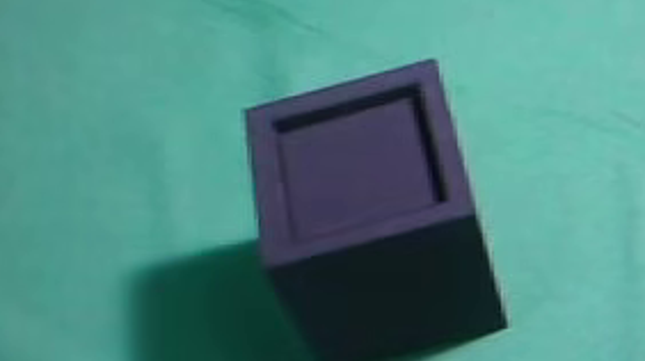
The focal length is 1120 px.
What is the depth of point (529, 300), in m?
0.473
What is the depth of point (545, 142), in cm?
51.9
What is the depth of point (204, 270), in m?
0.515
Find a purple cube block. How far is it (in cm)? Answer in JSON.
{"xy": [371, 247], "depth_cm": 40.5}
